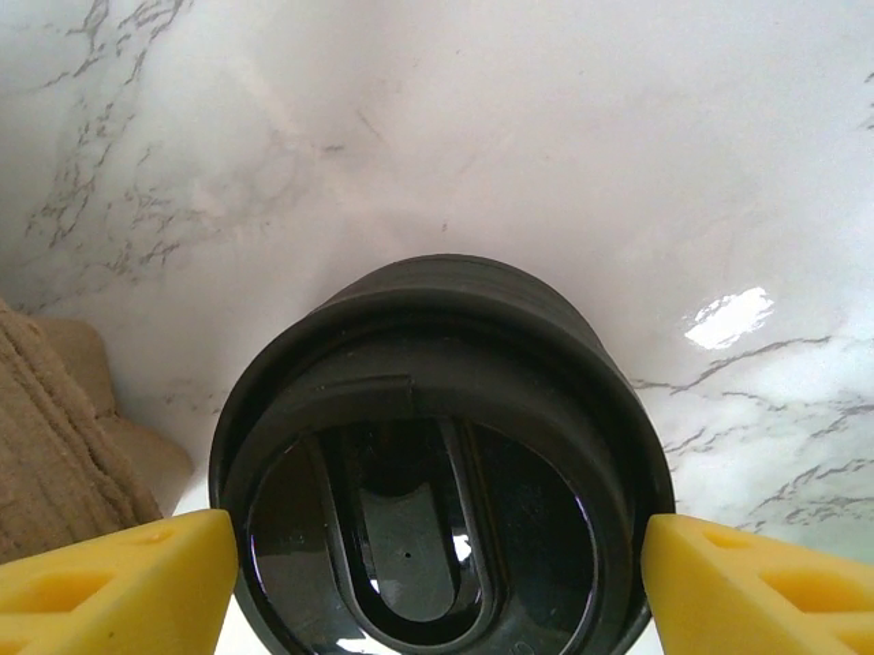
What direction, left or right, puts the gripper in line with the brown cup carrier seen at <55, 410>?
left

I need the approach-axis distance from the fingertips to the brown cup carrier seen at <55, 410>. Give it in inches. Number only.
0.8

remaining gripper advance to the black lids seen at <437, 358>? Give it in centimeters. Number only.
1.0

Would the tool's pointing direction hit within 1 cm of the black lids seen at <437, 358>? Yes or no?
no

